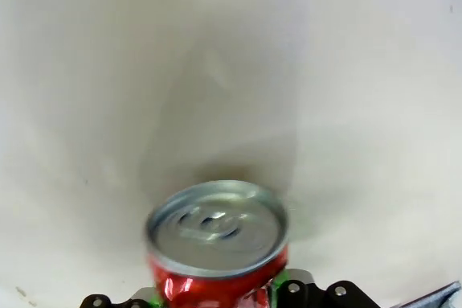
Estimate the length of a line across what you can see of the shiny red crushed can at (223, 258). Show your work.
Real span ≈ 4.9 cm
Opposite edges: (202, 183), (236, 301)
Span in pixels = √((236 - 202)² + (301 - 183)²) = 123 px
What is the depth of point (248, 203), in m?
0.116
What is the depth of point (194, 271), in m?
0.095
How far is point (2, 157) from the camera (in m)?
0.113
